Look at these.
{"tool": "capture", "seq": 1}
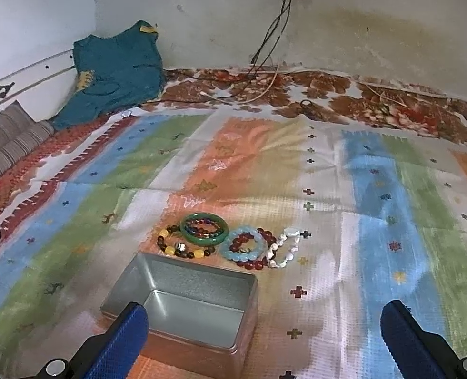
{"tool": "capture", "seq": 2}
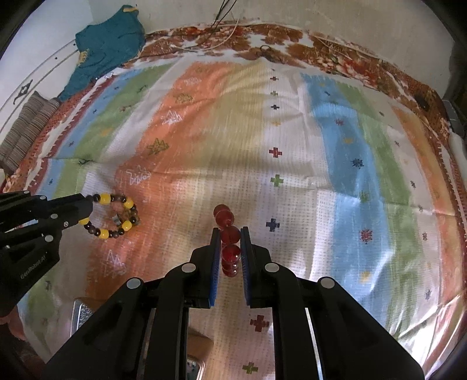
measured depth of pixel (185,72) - 38.9 cm
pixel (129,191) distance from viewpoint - 22.9 cm
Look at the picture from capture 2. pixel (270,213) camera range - 21.4 cm
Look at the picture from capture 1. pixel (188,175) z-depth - 57.5 cm
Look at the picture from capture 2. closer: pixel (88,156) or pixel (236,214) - Pixel (236,214)
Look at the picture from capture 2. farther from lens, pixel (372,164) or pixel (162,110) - Pixel (162,110)
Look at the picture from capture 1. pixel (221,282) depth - 30.1 cm
